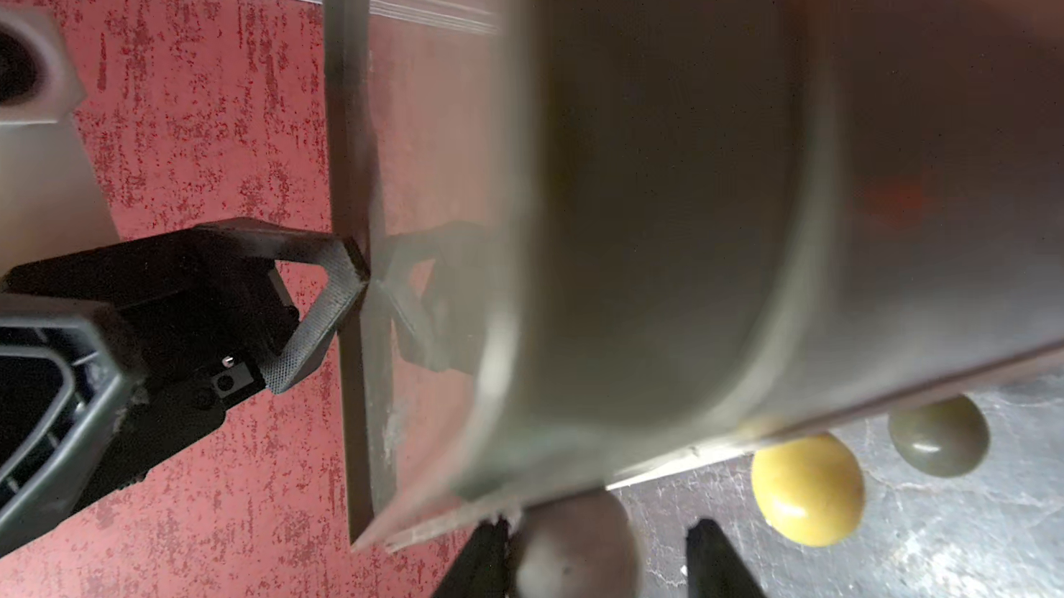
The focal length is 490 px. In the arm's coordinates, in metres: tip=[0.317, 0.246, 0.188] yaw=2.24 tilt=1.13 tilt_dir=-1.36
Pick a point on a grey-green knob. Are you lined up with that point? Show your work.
Grey-green knob: at (575, 572)
Spot straight below the gripper: (816, 478)
Gap right in the picture ≈ 0.008 m (as if seen from straight overhead; perspective puts the point's pixel left of the landing spot)
Gap up in the picture ≈ 0.002 m
Picture right, in the arm's axes = (cos(yaw), sin(yaw)) = (cos(2.24), sin(2.24)) = (-0.620, 0.784)
Picture up, in the arm's axes = (-sin(yaw), cos(yaw)) = (-0.784, -0.620)
Move = gap right · picture right + gap up · picture up = 0.008 · (-0.620, 0.784) + 0.002 · (-0.784, -0.620) = (-0.007, 0.005) m
New position = tip + move = (0.317, 0.246) + (-0.007, 0.005) = (0.310, 0.251) m
Length of the move = √((-0.007)² + 0.005²) = 0.009 m
Lined up (within 0.02 m)? 0.009 < 0.02, so yes
